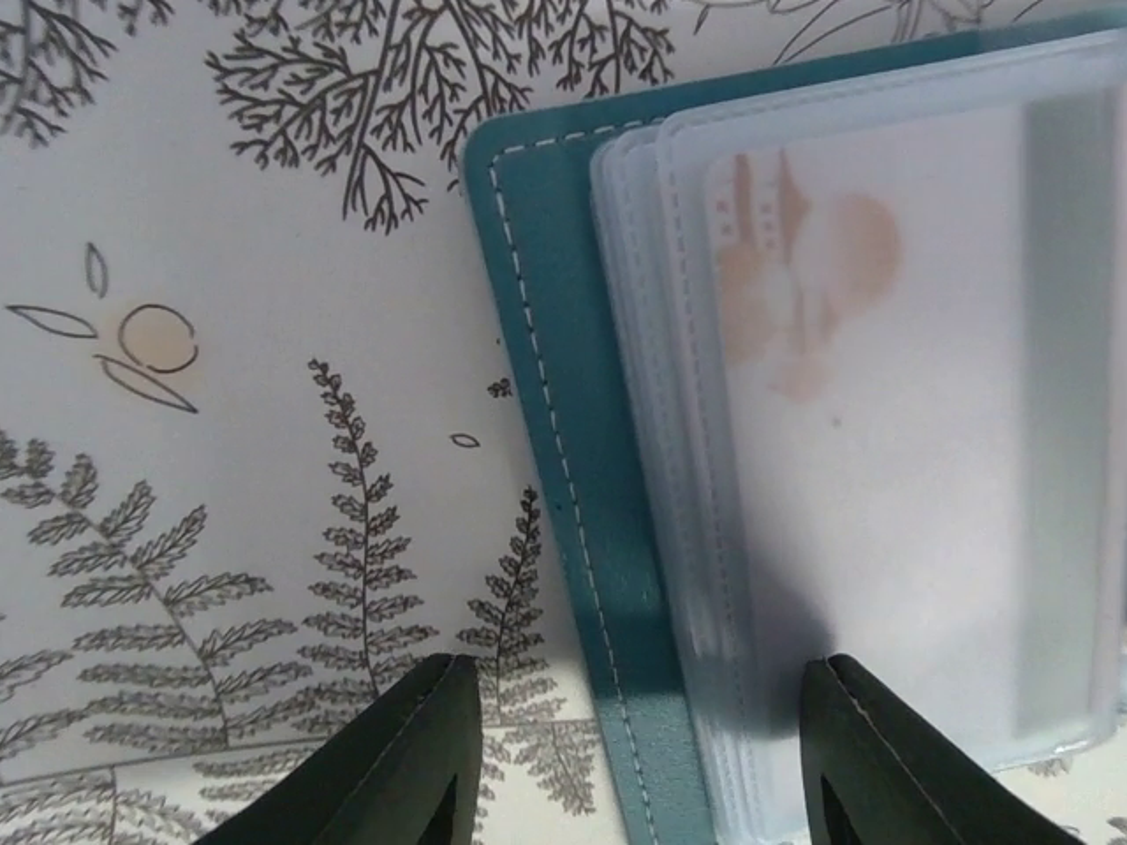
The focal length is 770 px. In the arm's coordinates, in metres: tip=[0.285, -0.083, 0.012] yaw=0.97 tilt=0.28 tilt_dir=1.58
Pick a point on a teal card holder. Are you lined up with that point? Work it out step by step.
Teal card holder: at (530, 150)
Spot straight below the gripper: (635, 672)
Error right in the image ≈ -0.011 m
Error up in the image ≈ 0.065 m
Image right, in the arm's axes = (cos(yaw), sin(yaw)) = (cos(0.97), sin(0.97)) = (0.565, 0.825)
Image up, in the arm's axes = (-sin(yaw), cos(yaw)) = (-0.825, 0.565)
Move = error right × image right + error up × image up = -0.011 × (0.565, 0.825) + 0.065 × (-0.825, 0.565) = (-0.060, 0.028) m
Target = tip + move = (0.285, -0.083) + (-0.060, 0.028) = (0.225, -0.055) m
Distance to move = √((-0.060)² + 0.028²) = 0.066 m
Lined up (within 0.02 m)? 0.066 ≥ 0.02, so no
